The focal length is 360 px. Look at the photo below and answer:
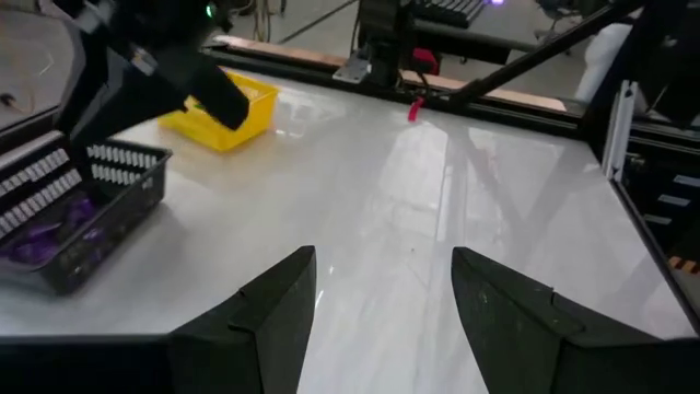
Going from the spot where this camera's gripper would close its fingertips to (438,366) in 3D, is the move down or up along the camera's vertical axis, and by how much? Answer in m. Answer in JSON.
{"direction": "down", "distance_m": 0.103}

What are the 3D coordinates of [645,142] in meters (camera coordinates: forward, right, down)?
(0.562, 0.469, -0.092)

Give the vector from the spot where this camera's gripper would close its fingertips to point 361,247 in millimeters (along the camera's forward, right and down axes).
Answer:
(234, -2, 27)

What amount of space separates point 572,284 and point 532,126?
1.111 feet

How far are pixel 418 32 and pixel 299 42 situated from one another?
110.21 inches

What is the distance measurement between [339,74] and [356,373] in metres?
0.517

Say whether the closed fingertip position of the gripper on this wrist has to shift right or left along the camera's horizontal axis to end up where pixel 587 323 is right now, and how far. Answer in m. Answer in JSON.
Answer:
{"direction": "right", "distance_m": 0.031}

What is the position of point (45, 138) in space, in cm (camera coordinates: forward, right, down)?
(42.4, -37.3, -7.5)

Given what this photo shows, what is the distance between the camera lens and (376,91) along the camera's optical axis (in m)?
0.618

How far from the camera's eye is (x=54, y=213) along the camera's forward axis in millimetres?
326

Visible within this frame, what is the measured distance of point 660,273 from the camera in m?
0.363

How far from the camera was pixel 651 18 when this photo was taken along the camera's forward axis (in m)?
0.465

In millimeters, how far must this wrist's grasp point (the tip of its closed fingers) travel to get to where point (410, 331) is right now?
193

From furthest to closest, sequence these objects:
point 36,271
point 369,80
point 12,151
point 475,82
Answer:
point 369,80
point 475,82
point 12,151
point 36,271

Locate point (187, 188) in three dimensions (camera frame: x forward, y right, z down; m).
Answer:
(0.383, -0.180, -0.012)

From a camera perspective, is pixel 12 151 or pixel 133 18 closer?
pixel 133 18

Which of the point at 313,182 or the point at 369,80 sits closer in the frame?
the point at 313,182

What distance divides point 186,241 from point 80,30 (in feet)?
0.589

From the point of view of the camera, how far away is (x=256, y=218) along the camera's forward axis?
0.359 m

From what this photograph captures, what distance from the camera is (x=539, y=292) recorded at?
74mm

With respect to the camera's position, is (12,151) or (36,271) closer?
(36,271)

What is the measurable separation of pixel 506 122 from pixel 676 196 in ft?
1.002

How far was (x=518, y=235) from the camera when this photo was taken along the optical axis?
1.254ft

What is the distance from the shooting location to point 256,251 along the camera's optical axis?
326 millimetres

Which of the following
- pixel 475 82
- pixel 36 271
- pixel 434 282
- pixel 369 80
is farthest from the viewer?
pixel 369 80

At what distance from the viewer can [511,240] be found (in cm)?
37.6

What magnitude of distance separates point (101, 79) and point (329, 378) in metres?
0.274
